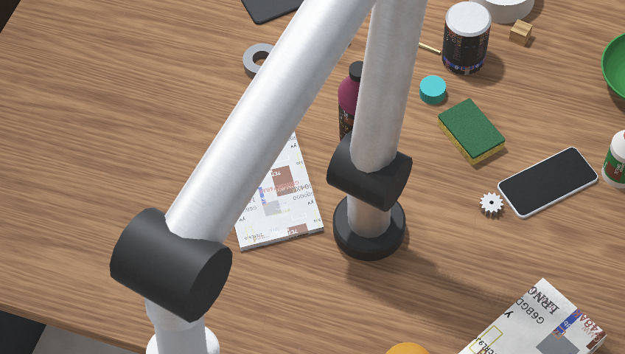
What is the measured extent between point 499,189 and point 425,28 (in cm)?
34.8

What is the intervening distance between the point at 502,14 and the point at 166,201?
66.0 cm

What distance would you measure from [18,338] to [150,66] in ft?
2.574

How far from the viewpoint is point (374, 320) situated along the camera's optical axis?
5.153 feet

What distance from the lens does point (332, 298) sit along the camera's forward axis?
62.69 inches

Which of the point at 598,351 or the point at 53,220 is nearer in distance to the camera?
the point at 598,351

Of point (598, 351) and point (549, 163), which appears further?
point (549, 163)

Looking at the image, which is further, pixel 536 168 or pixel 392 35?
pixel 536 168

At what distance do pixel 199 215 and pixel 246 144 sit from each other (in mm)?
86

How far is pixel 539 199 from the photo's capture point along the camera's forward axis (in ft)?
5.436

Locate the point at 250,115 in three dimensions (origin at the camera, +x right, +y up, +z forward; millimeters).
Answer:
(-63, 62, 1080)

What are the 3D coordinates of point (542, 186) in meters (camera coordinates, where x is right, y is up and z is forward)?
(0.360, -0.014, 1.669)

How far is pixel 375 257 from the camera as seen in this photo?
1.607 m

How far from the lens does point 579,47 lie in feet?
5.970

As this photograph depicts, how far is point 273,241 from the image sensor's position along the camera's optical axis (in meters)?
1.645

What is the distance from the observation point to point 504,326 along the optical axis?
4.996ft

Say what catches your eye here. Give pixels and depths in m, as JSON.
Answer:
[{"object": "can", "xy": [466, 37], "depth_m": 1.711}, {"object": "cap", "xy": [432, 90], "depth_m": 1.757}]

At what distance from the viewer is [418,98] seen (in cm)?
177.8
